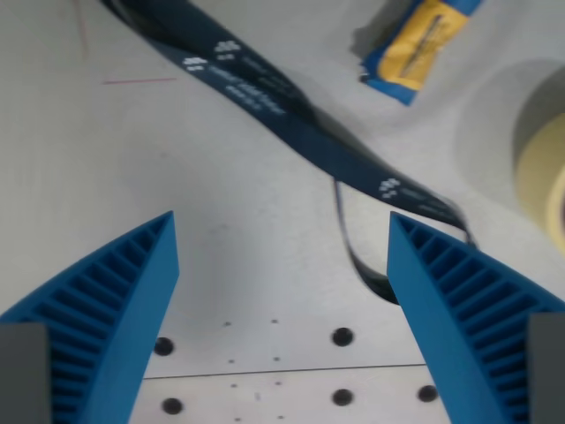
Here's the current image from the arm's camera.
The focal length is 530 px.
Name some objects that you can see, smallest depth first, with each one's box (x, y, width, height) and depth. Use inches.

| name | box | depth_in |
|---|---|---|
| blue and yellow packet | [362, 0, 120, 105] | 12.2 |
| dark blue lanyard | [102, 0, 370, 303] | 12.6 |
| masking tape roll | [516, 114, 49, 141] | 13.3 |

